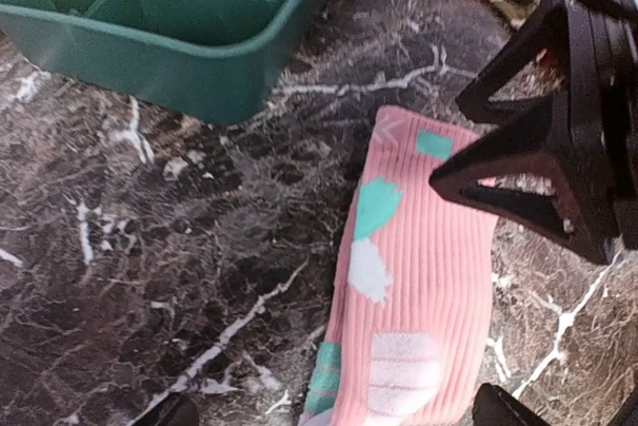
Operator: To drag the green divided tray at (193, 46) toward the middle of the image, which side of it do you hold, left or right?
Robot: right
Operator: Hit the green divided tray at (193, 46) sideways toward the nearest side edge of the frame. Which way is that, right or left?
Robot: left
